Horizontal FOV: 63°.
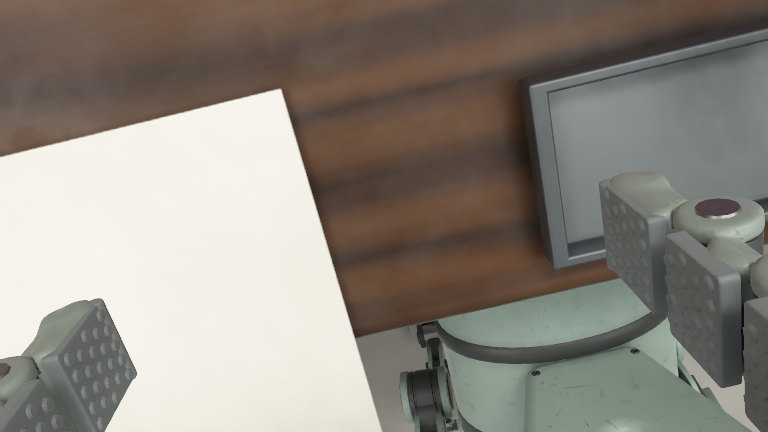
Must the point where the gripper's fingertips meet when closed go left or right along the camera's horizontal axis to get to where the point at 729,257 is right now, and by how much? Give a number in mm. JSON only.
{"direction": "right", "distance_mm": 62}

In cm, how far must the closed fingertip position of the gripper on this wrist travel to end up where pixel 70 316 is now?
6.4

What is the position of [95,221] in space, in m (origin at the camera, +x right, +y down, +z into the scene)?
(-0.163, 0.003, 0.356)

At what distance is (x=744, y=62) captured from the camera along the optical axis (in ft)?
1.107

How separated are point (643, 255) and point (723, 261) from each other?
0.081 ft

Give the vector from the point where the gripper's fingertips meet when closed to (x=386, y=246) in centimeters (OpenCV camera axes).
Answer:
(0.8, 0.3, 22.7)

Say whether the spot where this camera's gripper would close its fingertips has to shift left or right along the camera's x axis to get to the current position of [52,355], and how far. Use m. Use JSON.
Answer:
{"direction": "left", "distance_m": 0.060}

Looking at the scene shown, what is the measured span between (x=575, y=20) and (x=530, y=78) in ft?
0.125

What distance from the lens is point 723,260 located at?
102 millimetres

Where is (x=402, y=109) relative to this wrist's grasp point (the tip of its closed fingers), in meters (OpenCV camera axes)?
(0.016, -0.073, 0.196)

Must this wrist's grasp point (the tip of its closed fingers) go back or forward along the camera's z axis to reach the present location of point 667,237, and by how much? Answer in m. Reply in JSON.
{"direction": "back", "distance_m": 0.035}

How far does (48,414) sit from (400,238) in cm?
26.7

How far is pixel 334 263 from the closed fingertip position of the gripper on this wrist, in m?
0.231

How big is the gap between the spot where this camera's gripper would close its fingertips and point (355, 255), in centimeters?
22.9

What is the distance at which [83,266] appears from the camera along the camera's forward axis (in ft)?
1.201

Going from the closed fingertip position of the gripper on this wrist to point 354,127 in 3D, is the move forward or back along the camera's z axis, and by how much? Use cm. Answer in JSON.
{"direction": "forward", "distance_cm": 19.9}

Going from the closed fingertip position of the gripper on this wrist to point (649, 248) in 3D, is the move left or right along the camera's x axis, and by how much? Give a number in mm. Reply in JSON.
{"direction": "right", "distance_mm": 58}

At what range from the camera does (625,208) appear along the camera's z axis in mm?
130

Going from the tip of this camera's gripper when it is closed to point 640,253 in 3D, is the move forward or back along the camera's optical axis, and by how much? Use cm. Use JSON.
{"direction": "back", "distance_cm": 2.1}

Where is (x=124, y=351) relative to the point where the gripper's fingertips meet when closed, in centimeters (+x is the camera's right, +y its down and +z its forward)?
(-5.6, 1.7, 0.1)
